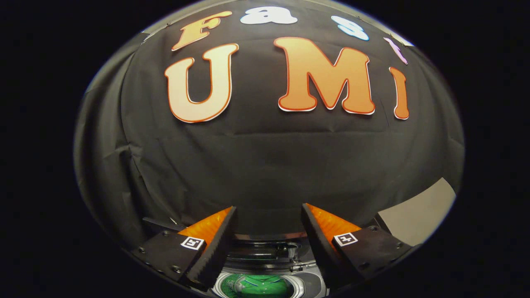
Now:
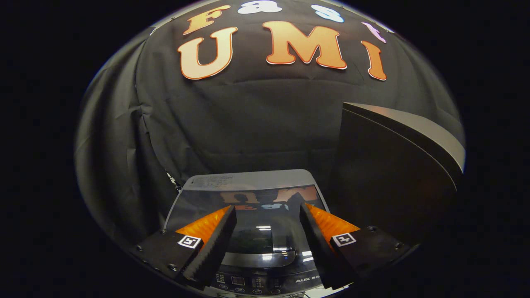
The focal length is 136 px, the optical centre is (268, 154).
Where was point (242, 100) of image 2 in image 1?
[246, 157]
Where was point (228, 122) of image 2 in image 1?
[229, 178]
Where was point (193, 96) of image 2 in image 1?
[187, 142]
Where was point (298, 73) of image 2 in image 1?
[318, 123]
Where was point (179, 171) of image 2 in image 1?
[179, 213]
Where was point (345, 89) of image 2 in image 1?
[368, 141]
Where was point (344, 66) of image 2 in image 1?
[372, 110]
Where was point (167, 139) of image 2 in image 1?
[163, 183]
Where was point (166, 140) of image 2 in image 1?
[162, 183]
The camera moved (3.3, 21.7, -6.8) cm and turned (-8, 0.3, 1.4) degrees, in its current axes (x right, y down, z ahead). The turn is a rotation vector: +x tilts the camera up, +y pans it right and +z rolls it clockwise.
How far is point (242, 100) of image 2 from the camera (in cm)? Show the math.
In image 1: (246, 157)
Lens distortion: too large to triangulate
Depth ≈ 54.9 cm
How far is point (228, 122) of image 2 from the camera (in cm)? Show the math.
In image 1: (229, 178)
Lens distortion: too large to triangulate
Depth ≈ 61.1 cm
